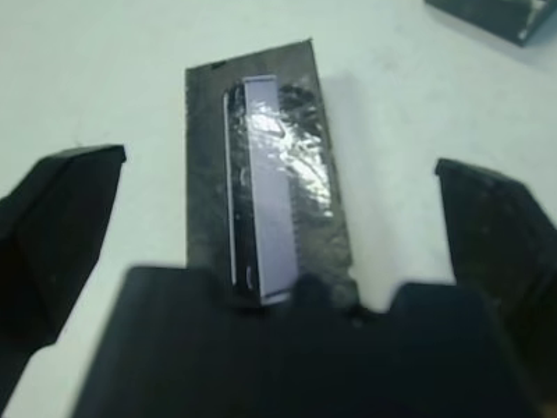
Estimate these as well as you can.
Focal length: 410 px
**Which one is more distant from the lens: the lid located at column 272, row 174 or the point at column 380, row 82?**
It would be the point at column 380, row 82.

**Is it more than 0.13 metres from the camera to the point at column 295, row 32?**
Yes

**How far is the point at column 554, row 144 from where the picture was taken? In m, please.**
I'd estimate 0.165 metres.

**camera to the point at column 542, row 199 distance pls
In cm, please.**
15.9 centimetres.

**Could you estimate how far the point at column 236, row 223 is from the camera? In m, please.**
Around 0.140 metres.

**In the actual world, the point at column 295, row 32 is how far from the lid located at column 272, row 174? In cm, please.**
It's about 10.7 centimetres.

